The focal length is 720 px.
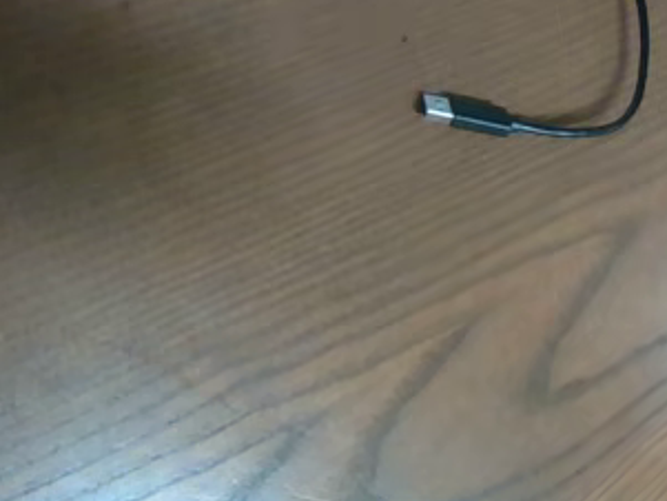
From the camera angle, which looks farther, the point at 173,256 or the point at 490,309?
the point at 490,309

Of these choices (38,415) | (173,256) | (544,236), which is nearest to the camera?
(38,415)

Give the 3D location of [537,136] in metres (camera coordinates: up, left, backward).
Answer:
(0.053, -0.096, -0.331)

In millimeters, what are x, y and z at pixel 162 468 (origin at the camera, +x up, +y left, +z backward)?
(-76, 59, -254)

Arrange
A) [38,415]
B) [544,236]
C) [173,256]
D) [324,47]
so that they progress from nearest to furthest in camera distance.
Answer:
[38,415], [173,256], [324,47], [544,236]

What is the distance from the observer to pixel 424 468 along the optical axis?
291 mm

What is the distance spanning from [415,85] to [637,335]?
0.537ft

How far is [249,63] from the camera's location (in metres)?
0.28

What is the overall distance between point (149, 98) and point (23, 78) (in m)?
0.04

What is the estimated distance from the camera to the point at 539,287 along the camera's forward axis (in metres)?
0.32

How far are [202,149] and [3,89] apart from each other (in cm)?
6.5

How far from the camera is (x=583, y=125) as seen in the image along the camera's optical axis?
34.2cm

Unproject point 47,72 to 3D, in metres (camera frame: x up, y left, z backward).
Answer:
(0.059, 0.094, -0.257)

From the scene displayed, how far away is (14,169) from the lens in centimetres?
25.0

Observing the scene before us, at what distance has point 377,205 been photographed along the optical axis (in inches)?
11.67

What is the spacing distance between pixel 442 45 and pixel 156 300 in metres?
0.16

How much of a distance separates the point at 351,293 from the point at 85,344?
99 mm

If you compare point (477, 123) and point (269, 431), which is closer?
point (269, 431)

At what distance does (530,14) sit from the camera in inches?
13.27

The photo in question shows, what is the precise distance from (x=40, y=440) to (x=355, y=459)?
11.2 cm

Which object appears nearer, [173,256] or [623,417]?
[173,256]

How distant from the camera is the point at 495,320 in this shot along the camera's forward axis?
31.2 cm

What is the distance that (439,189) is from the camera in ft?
1.01
